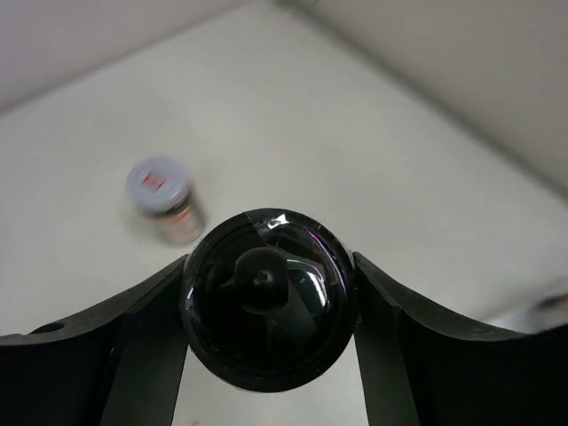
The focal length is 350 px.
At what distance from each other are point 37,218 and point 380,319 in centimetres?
44.9

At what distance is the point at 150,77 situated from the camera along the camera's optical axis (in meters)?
0.523

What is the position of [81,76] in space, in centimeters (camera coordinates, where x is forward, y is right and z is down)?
(52.8, -31.1, -21.1)

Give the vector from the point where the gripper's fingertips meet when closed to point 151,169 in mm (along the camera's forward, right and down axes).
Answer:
(178, -120, -63)

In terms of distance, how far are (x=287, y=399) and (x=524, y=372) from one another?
1.025 feet

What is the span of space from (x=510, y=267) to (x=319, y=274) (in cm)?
34.5

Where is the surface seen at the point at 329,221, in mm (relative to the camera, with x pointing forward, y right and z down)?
(402, 50, 7)

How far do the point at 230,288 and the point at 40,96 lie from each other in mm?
561

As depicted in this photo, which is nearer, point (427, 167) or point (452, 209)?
point (452, 209)

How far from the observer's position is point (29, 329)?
0.350 meters

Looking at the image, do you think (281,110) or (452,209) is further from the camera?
(281,110)

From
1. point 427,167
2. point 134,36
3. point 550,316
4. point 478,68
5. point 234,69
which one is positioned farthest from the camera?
point 134,36

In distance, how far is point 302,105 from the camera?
490 mm

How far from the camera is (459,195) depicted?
0.415 metres

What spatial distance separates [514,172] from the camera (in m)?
0.430

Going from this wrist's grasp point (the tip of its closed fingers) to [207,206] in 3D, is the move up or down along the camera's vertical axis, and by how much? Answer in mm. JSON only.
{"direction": "up", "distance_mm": 30}

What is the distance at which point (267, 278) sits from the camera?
9.8cm

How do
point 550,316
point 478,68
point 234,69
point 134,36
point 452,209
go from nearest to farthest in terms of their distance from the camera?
1. point 550,316
2. point 452,209
3. point 478,68
4. point 234,69
5. point 134,36

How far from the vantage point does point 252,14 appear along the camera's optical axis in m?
0.595

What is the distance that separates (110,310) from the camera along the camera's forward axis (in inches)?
3.43

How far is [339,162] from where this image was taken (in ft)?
1.448

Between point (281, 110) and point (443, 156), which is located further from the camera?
point (281, 110)

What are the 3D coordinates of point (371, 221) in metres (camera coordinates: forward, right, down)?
(0.401, 0.098, 0.007)

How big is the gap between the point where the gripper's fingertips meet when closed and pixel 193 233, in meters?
0.259

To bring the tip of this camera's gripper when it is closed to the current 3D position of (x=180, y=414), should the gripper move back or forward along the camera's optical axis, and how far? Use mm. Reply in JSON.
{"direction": "forward", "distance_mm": 161}

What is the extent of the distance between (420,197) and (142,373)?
1.265ft

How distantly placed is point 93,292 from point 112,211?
3.84 inches
